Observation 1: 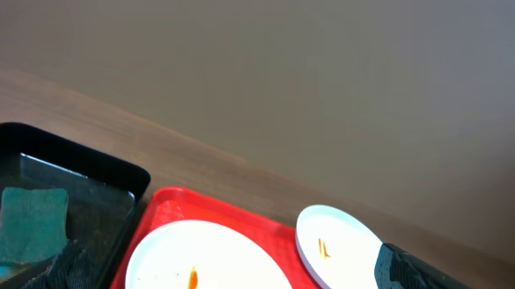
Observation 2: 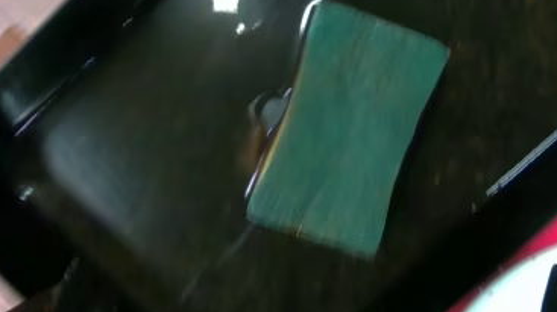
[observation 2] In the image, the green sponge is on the right.
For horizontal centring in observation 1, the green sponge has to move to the right.
